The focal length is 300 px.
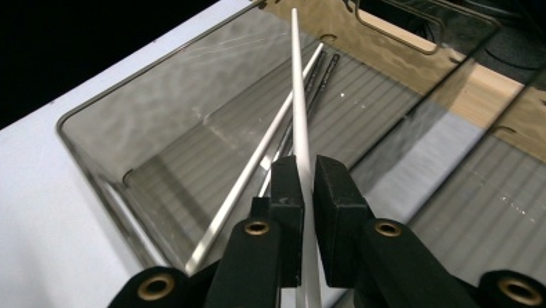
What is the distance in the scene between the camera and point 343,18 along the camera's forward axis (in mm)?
300

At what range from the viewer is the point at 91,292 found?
206 millimetres

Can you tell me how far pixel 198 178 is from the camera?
0.24 meters

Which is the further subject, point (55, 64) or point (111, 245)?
point (55, 64)

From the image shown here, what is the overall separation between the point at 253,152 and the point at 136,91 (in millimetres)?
99

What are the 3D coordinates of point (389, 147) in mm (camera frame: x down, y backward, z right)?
(-4, -180, 70)

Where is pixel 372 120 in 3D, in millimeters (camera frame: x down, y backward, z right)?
(-28, -258, 86)

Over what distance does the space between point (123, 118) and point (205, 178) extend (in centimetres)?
7.5

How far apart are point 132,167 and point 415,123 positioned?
8.59 inches

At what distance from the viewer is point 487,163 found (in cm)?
22.7

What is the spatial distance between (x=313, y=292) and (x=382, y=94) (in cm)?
22.9

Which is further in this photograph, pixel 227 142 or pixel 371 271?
pixel 227 142

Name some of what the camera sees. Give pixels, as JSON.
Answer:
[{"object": "white chopstick", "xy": [299, 95]}]

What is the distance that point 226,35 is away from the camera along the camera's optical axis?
0.24 m

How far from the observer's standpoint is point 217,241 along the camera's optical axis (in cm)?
21.5

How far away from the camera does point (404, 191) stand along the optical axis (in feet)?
0.73

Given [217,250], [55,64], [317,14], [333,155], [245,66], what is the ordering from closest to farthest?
[217,250]
[333,155]
[245,66]
[317,14]
[55,64]

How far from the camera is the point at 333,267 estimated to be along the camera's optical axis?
0.246 ft
